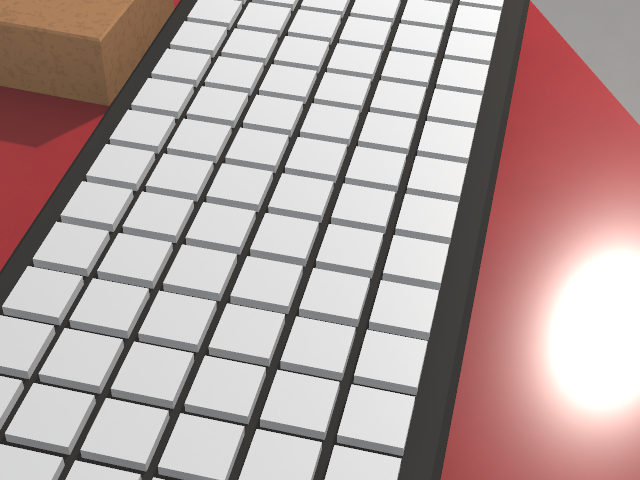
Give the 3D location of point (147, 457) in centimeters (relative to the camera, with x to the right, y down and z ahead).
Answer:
(-4.0, 5.0, 24.9)

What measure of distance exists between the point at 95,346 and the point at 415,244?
9.3 centimetres

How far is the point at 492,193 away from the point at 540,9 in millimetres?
1813

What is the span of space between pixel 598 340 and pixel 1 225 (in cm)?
18.3

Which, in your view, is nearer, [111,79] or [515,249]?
[515,249]

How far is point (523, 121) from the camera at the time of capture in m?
0.381

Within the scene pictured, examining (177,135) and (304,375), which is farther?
(177,135)

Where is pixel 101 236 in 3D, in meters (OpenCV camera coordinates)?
(-0.062, -0.001, 0.305)

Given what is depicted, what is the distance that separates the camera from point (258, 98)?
0.356 meters

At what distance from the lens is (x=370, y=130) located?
34.4 cm

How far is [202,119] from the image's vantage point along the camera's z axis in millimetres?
349

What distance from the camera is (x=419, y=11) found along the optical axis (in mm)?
399

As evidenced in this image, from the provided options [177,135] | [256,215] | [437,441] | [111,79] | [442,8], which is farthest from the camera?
[442,8]

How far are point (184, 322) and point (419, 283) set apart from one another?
0.065 m

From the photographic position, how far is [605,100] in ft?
1.284

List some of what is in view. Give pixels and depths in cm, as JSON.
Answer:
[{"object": "keyboard", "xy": [264, 249], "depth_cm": 30.2}]

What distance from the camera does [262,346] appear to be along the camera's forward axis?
275 millimetres

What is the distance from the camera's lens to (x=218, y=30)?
0.387m
